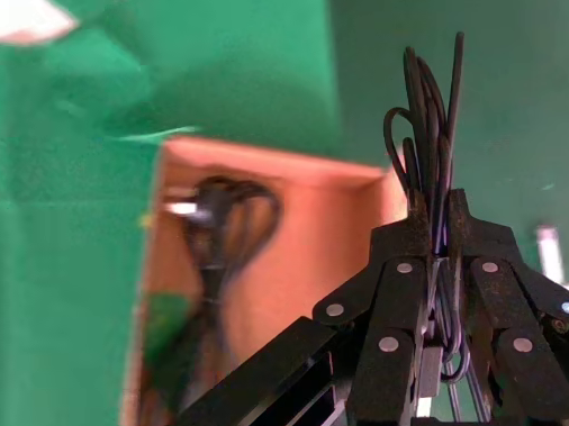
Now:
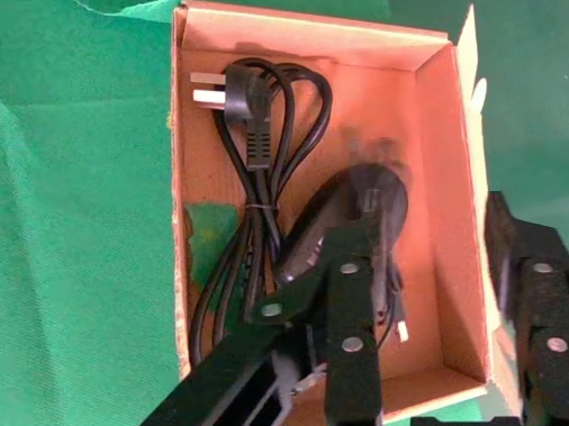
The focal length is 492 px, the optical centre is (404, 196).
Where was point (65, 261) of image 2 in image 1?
[37, 335]
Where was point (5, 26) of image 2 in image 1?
[24, 139]
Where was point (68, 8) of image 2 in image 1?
[77, 126]
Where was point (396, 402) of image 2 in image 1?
out of view
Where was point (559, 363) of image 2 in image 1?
on the gripper
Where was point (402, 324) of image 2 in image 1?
hidden
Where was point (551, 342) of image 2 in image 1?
on the gripper
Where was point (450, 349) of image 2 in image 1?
out of view
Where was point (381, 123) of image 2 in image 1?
[323, 233]
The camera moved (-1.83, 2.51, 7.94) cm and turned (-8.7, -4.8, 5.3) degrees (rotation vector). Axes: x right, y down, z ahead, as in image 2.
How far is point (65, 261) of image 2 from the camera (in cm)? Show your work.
Same point in image 1: (37, 335)
Lens distortion: small
Without the rotation = (37, 335) rotated by (8.7, 4.8, -5.3) degrees = (118, 280)
Disparity in x = 118 − 65 = 53 px
Pixels from centre = 118 − 404 = -286 px
Depth = (focal length × move right − pixels from centre × move ahead) ÷ disparity = (492 × (-1.83) − (-286) × 7.94) ÷ 53 = (-900.36 − (-2270.84)) ÷ 53 = 1370.48 ÷ 53 = 25.9 cm
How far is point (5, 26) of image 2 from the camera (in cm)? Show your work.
Same point in image 1: (24, 139)
Lens distortion: too large to triangulate
Depth by eye ≈ 26.5 cm
